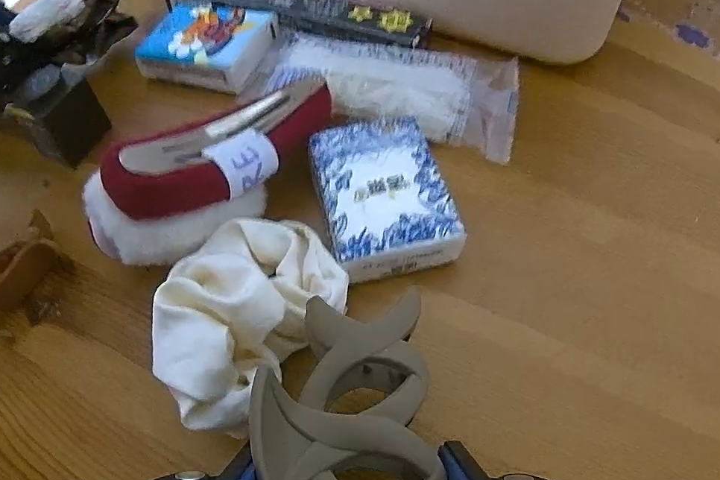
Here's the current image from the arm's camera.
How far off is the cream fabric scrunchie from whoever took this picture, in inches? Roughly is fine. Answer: 7
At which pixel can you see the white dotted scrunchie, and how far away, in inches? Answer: not found
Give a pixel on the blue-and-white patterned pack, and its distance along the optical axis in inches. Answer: (386, 191), 8 inches
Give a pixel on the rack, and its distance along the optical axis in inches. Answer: not found
